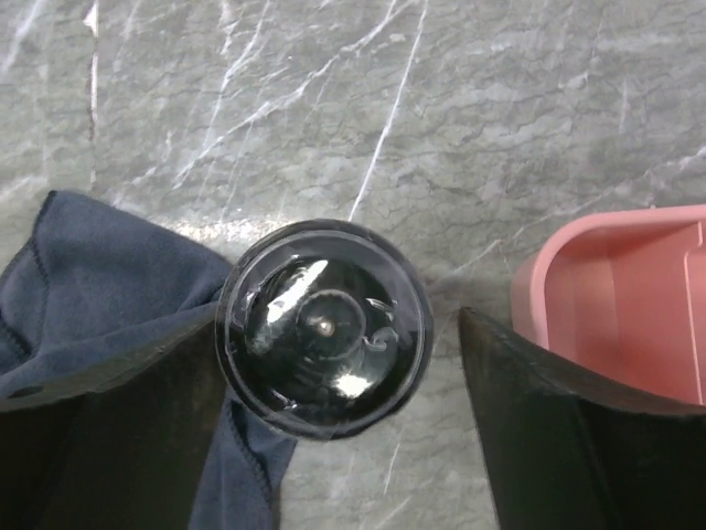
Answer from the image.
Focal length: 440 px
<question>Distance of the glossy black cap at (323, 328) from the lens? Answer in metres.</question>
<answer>0.119</answer>
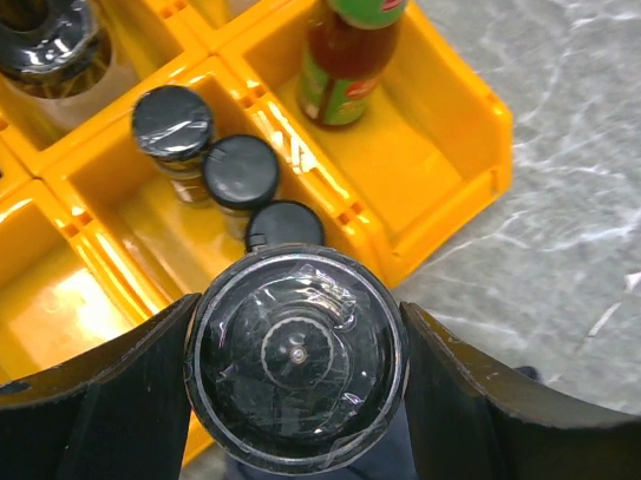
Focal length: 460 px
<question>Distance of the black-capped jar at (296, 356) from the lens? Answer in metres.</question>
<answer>0.127</answer>
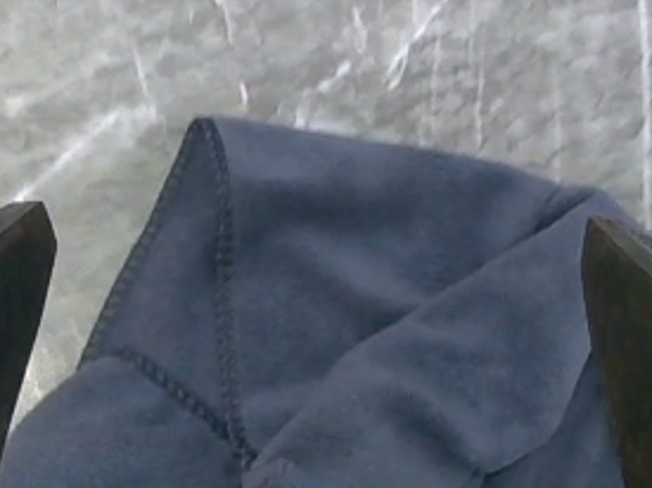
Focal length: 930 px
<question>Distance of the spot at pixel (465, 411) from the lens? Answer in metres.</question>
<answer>0.301</answer>
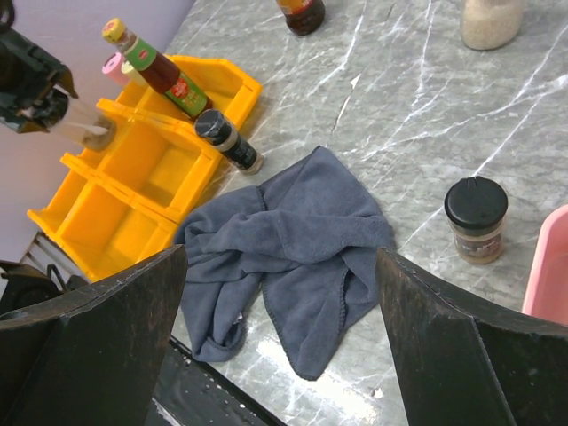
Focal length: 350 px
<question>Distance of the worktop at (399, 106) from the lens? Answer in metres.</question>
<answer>0.432</answer>
